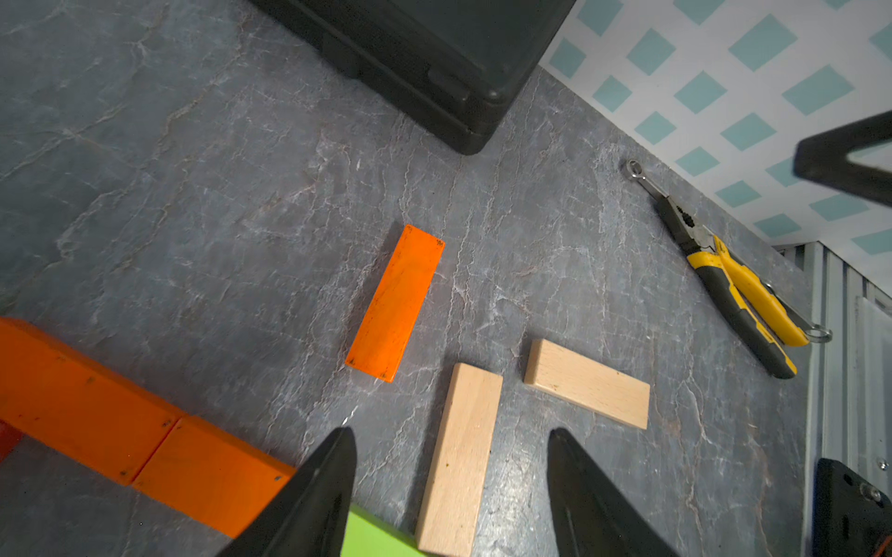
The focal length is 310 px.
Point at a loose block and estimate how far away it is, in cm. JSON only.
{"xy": [394, 304], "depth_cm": 18.8}
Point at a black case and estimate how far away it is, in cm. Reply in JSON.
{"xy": [423, 62], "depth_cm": 20.3}
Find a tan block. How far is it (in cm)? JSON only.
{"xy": [460, 457], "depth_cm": 17.8}
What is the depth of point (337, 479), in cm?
8.6
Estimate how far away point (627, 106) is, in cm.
33.6
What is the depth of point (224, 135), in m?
0.201
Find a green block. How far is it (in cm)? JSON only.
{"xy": [372, 536], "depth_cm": 15.6}
